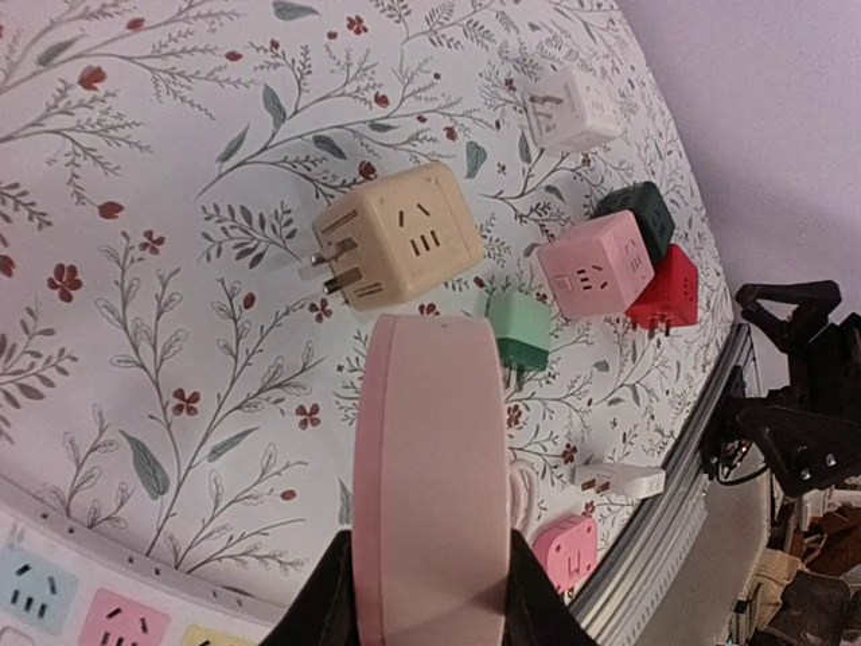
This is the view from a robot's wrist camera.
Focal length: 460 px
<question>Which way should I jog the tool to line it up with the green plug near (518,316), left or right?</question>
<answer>right</answer>
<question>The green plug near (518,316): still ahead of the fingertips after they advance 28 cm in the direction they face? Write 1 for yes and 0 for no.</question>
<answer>0</answer>
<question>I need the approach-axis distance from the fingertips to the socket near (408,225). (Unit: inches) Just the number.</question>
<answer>5.4</answer>
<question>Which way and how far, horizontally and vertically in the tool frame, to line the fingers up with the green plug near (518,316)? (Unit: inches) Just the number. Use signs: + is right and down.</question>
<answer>[2.2, 1.2]</answer>
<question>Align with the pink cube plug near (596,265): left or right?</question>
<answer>right</answer>
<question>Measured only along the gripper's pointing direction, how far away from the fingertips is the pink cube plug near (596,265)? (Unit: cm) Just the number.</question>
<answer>22.8</answer>
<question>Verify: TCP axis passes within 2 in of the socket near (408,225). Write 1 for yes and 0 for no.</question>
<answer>1</answer>
